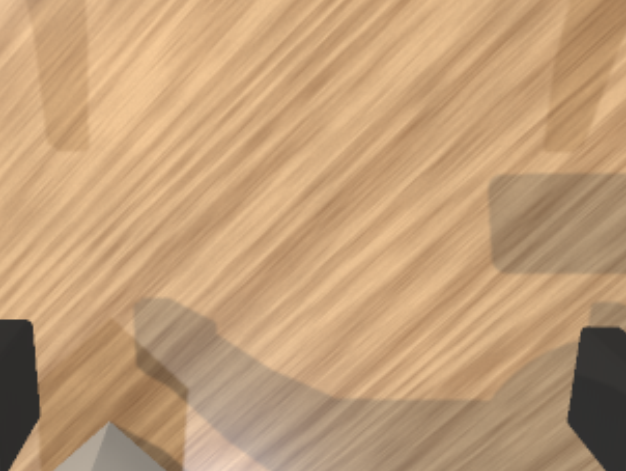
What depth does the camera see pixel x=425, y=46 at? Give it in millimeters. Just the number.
162
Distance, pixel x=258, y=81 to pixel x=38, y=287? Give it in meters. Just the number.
0.078
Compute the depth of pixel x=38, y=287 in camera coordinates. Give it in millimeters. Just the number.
171
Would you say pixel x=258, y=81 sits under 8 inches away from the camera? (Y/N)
Y
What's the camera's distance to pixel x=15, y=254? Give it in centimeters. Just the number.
16.8
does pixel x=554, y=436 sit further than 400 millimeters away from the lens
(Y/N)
N
